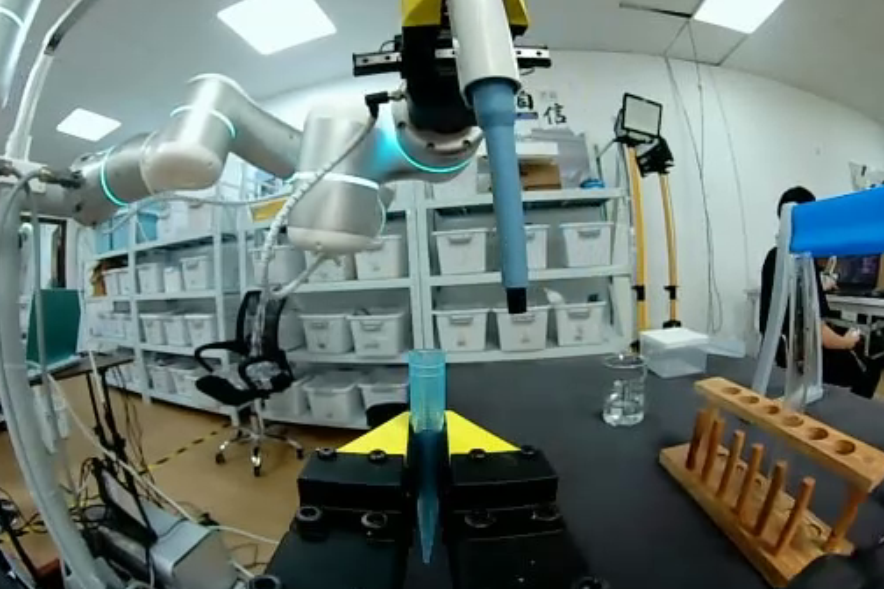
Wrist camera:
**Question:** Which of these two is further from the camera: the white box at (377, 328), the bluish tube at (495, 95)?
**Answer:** The white box

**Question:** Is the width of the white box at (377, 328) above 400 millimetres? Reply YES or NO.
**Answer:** NO

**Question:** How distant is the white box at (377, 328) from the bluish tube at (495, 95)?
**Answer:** 1883 millimetres

